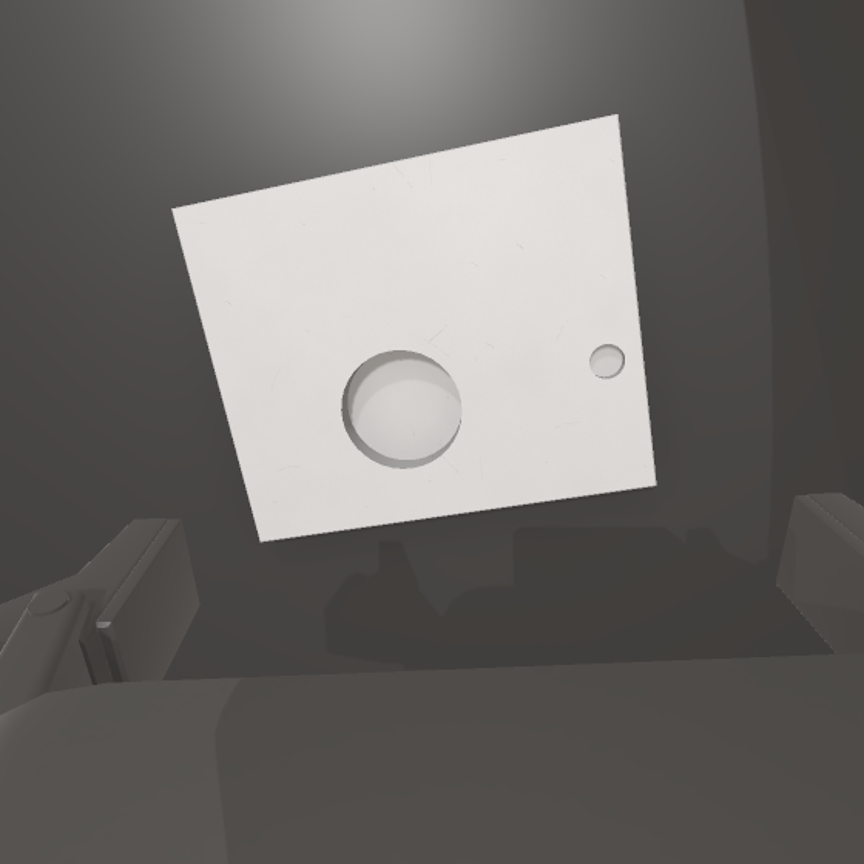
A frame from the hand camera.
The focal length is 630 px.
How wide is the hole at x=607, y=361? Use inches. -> 0.5 inches
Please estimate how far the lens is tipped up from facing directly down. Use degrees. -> 15 deg
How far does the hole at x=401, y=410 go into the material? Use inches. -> 0.4 inches
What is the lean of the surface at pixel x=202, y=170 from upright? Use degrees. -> 90 deg
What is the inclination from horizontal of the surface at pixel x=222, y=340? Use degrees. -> 0 deg
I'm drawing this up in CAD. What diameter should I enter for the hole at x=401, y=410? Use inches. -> 1.7 inches
